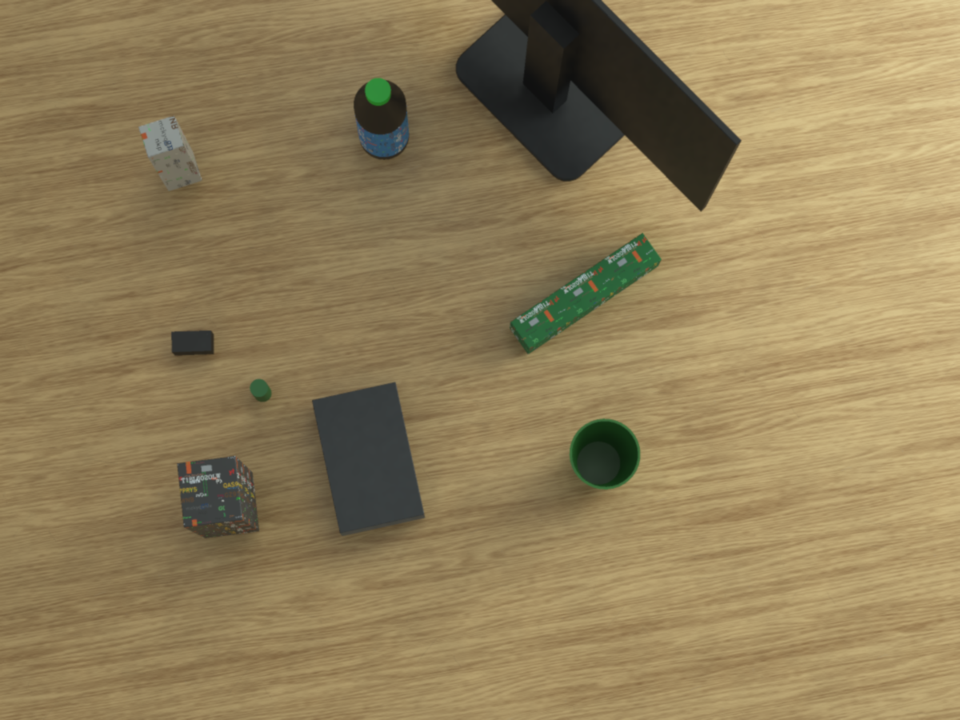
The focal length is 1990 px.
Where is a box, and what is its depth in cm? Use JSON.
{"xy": [585, 294], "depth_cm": 246.5}
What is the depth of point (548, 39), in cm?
229.3
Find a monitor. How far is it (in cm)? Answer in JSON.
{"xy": [593, 94], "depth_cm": 242.6}
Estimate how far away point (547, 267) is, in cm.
251.7
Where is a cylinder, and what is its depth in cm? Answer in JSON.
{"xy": [260, 390], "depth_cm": 244.0}
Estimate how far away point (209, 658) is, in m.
2.44
